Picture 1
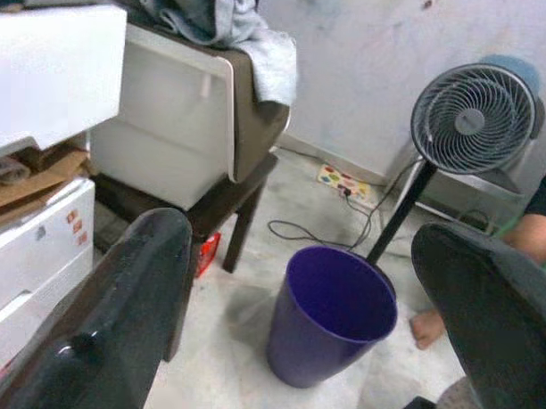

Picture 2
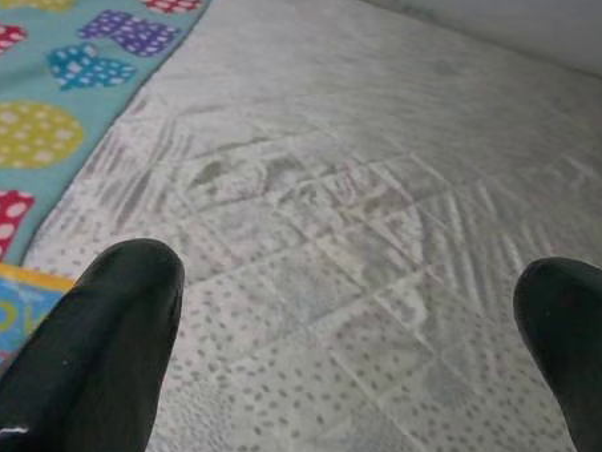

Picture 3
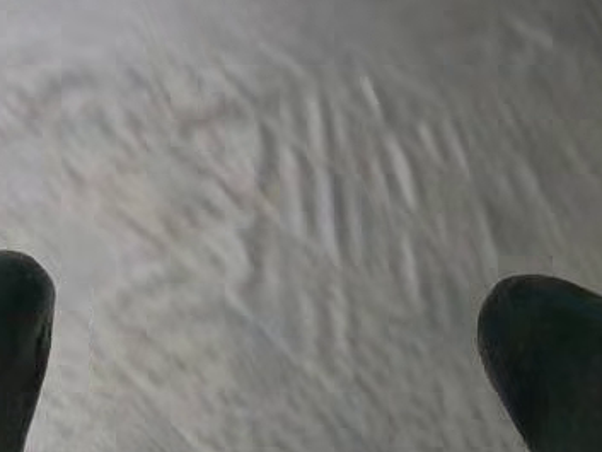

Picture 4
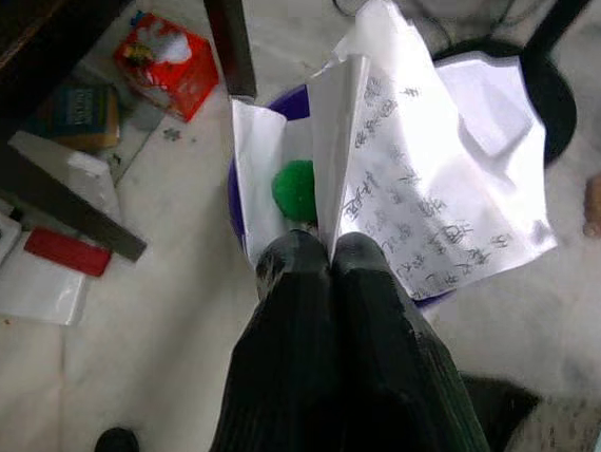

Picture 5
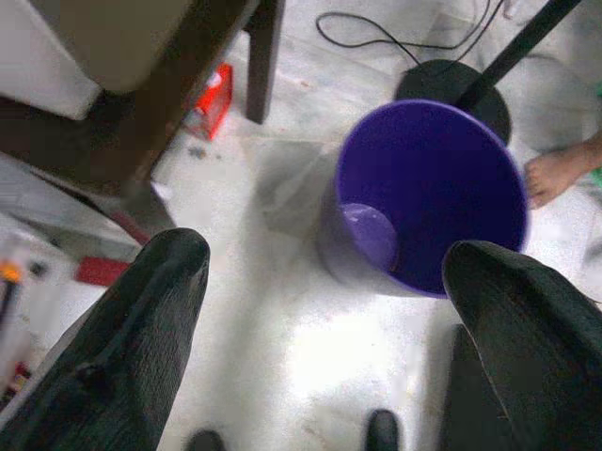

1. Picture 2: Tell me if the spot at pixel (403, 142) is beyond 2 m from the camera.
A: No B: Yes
A
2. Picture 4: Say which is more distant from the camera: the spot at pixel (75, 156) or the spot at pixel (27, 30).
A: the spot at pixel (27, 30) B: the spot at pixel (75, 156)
B
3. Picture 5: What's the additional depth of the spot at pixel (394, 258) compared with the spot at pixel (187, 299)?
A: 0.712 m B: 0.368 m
A
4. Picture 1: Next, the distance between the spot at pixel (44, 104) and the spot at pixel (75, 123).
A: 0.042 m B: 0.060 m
B
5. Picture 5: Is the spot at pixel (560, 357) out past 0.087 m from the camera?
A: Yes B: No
B
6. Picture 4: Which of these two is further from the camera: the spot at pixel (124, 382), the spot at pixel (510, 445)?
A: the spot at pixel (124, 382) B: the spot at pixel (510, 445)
A
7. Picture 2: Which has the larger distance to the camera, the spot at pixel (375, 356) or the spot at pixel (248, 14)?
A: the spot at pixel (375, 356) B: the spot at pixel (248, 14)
B
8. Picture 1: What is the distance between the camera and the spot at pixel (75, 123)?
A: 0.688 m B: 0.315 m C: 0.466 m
C
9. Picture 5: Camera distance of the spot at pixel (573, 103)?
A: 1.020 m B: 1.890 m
A
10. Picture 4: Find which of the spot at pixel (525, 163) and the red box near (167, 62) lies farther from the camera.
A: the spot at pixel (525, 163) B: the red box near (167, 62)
B
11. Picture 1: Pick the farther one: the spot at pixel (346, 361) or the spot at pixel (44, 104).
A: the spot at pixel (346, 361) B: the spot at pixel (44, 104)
A
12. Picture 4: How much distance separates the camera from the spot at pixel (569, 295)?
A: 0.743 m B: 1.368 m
A
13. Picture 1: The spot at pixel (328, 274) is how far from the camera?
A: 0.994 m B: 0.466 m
A
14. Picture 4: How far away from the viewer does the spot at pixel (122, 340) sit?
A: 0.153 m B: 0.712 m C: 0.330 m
B
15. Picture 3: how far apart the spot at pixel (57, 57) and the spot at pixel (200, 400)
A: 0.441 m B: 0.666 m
A
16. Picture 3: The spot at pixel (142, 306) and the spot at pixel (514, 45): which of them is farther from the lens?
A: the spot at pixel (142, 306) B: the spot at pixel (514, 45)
B
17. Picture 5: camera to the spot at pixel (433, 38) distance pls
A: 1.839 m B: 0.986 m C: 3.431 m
B
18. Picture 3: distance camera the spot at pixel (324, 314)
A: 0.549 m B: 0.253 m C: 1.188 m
A
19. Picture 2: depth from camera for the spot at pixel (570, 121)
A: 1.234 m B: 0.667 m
A
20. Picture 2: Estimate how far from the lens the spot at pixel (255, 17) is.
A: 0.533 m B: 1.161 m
B
